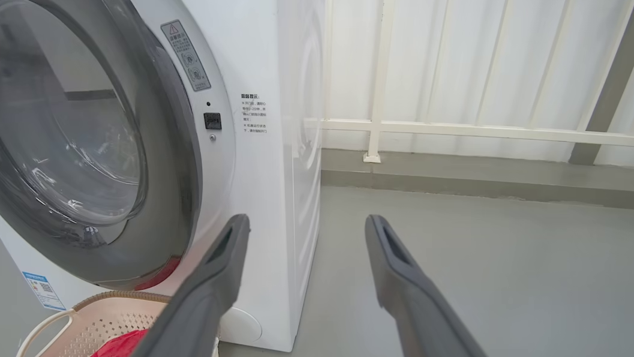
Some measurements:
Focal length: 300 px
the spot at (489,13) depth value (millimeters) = 1146
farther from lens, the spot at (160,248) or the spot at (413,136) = spot at (413,136)
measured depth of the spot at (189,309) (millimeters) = 68
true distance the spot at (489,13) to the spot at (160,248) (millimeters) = 1336
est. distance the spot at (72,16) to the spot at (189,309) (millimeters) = 397
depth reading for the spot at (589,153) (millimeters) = 1341
